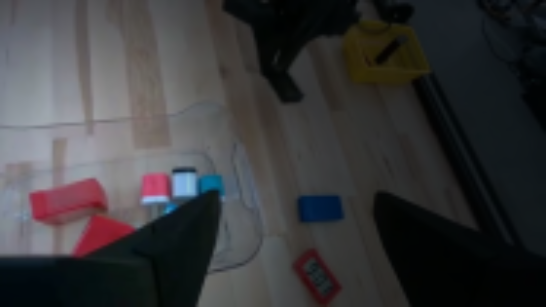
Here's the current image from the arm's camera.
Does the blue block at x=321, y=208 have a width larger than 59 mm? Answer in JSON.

{"value": false}

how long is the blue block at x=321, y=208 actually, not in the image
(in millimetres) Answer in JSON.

{"value_mm": 65}

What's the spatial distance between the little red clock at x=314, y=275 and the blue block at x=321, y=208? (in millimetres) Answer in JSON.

{"value_mm": 89}

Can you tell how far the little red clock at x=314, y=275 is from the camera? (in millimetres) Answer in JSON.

{"value_mm": 356}

